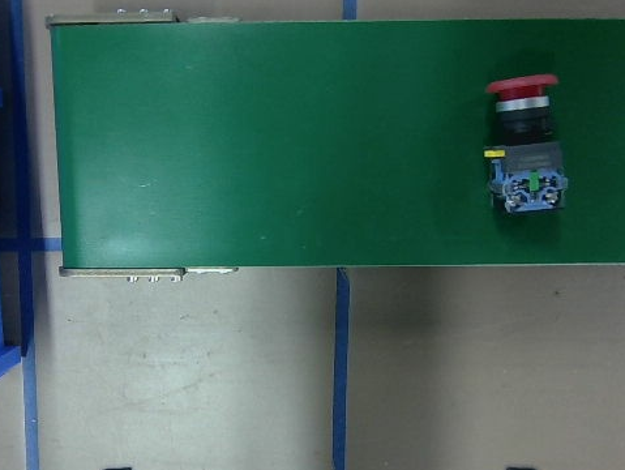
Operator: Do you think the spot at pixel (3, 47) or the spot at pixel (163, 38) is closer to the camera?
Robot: the spot at pixel (163, 38)
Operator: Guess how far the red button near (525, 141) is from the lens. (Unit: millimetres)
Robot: 370mm
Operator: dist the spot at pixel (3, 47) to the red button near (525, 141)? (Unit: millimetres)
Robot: 364mm
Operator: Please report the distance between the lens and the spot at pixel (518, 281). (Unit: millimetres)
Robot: 464mm
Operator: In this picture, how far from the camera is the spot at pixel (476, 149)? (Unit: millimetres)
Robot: 387mm
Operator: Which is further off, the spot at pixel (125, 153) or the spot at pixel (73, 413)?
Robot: the spot at pixel (73, 413)
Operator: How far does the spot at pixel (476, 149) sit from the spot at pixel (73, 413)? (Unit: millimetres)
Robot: 352mm
